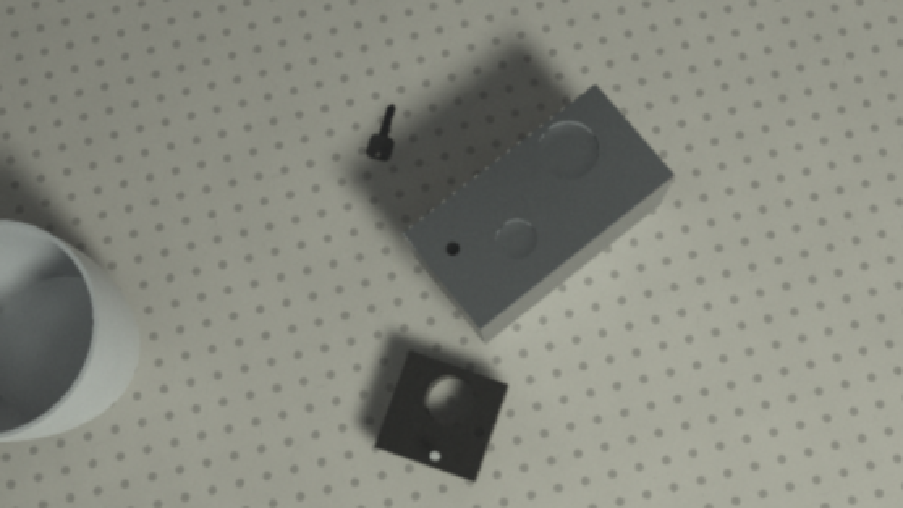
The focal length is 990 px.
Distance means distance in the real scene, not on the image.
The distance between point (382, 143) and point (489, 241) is 6.0 inches.
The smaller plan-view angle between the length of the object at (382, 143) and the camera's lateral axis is 74°.
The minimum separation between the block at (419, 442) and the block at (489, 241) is 1.0 inches.
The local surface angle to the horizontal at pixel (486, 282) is 0°.
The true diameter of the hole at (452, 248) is 0.4 inches.
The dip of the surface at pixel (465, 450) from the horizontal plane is 0°.
